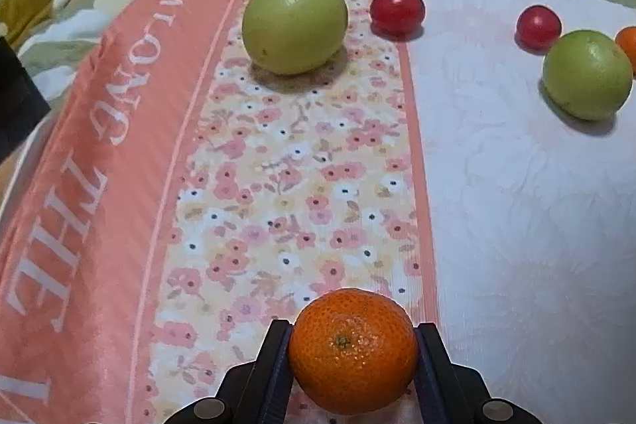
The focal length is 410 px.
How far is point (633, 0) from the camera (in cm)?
64.6
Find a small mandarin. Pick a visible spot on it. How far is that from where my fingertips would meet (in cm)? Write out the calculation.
Where the fingertips would meet: at (354, 336), depth ~ 13.1 cm
Small mandarin: at (353, 350), depth ~ 9.6 cm
Forward = object depth - fingertip depth = 9.6 - 13.1 = -3.5 cm
Right of the fingertips ~ 0.0 cm
Down from the fingertips ~ -0.6 cm
Distance = sqrt(forward**2 + right**2 + down**2) = sqrt((-3.5)**2 + 0.0**2 + (-0.6)**2) = 3.6 cm
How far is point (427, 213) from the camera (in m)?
0.17
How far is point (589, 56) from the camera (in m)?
0.17
